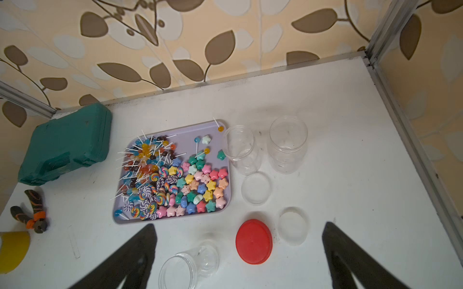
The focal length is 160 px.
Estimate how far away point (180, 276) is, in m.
0.23
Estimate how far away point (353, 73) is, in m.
0.43
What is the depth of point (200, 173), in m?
0.40
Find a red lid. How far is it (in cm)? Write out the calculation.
Pixel: (253, 241)
Opposite edges: (235, 241), (272, 241)
Size in pixels = 272 - 235 = 37 px
True size ~ 6.9 cm
Depth = focal length * true size / size in pixels = 160 * 6.9 / 37 = 29.8 cm
